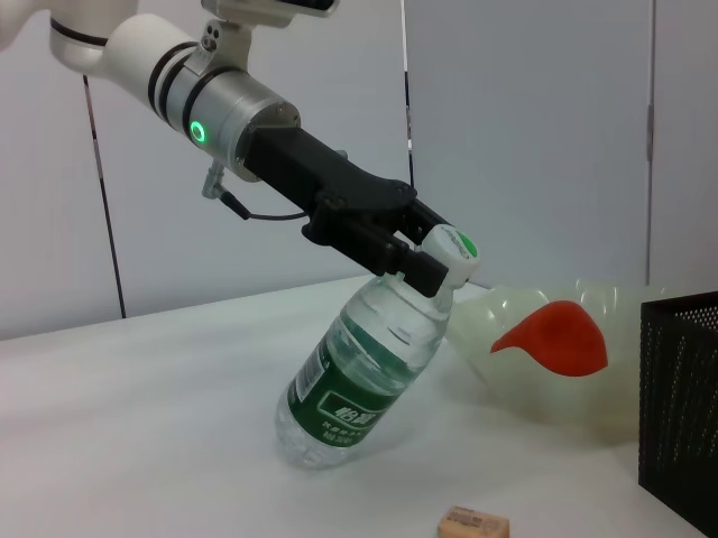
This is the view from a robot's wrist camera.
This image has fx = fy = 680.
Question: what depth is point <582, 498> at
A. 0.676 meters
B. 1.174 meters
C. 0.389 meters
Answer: C. 0.389 meters

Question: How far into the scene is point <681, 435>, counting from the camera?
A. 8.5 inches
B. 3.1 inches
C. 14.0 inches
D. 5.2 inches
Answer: C. 14.0 inches

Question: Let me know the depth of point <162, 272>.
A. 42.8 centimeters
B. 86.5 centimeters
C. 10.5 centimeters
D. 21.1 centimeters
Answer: B. 86.5 centimeters

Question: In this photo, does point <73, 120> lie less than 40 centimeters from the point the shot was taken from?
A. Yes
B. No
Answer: B. No

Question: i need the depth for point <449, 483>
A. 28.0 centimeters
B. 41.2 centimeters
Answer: B. 41.2 centimeters

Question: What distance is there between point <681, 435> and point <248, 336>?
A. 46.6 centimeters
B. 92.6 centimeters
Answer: A. 46.6 centimeters

